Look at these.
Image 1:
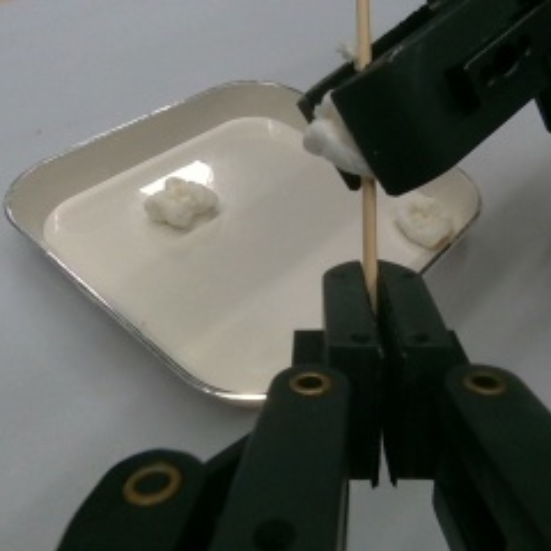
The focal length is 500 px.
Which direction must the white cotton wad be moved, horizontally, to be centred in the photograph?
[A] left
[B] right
B
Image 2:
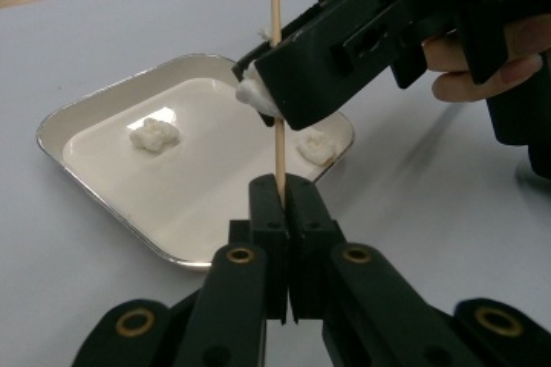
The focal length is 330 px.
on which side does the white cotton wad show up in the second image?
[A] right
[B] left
B
